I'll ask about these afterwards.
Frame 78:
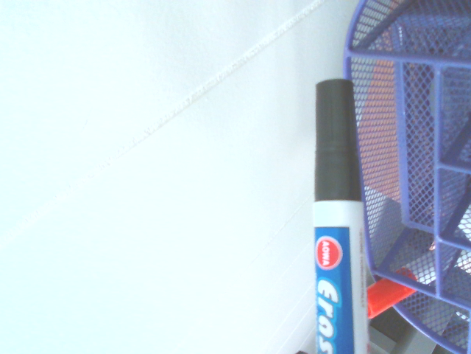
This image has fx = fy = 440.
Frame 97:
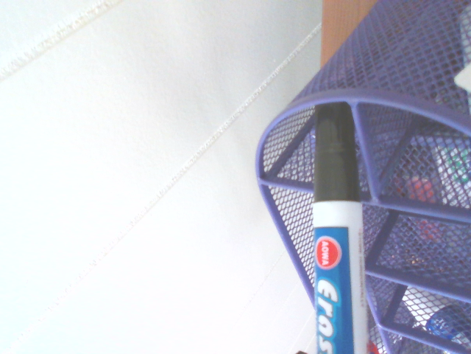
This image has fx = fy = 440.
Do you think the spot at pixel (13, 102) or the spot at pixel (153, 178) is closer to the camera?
The spot at pixel (13, 102) is closer.
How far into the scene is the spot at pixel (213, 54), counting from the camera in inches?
Its depth is about 9.6 inches.
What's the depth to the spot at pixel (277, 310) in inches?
I'd say 17.2 inches.
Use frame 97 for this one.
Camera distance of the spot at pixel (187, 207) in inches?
Depth: 10.4 inches.
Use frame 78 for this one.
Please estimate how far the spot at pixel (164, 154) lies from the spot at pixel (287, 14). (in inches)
They're about 4.1 inches apart.
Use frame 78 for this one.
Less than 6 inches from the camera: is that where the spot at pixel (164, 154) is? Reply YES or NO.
NO.
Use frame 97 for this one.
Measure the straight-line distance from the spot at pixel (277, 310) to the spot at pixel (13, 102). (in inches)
It comes to 13.3 inches.
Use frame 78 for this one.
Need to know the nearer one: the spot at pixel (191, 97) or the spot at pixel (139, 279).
The closer one is the spot at pixel (191, 97).
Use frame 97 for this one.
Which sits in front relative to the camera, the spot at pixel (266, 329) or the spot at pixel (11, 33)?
The spot at pixel (11, 33) is the nearer one.
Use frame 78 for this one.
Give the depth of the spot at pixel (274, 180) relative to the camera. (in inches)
It's about 12.8 inches away.
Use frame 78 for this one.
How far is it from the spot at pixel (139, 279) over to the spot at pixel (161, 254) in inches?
0.7 inches
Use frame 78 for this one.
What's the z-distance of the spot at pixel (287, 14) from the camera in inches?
It's roughly 9.7 inches from the lens.
